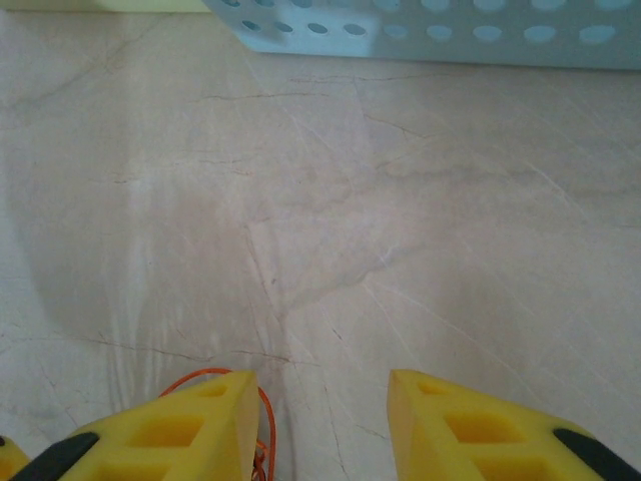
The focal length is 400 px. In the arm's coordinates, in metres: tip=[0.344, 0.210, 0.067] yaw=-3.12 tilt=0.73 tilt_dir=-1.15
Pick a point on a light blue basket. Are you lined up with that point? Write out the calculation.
Light blue basket: pixel (593, 34)
Where the gripper would land, going straight down: (370, 366)
Offset right in the picture ≈ 0.074 m
Offset up in the picture ≈ 0.093 m
Picture right, in the arm's axes = (cos(yaw), sin(yaw)) = (cos(-3.12), sin(-3.12)) = (-1.000, -0.022)
Picture up, in the arm's axes = (-sin(yaw), cos(yaw)) = (0.022, -1.000)
Move = offset right × picture right + offset up × picture up = 0.074 × (-1.000, -0.022) + 0.093 × (0.022, -1.000) = (-0.072, -0.095) m
Target = tip + move = (0.344, 0.210) + (-0.072, -0.095) = (0.272, 0.115) m
Distance to move = √((-0.072)² + (-0.095)²) = 0.119 m
Lined up (within 0.02 m)? 0.119 ≥ 0.02, so no
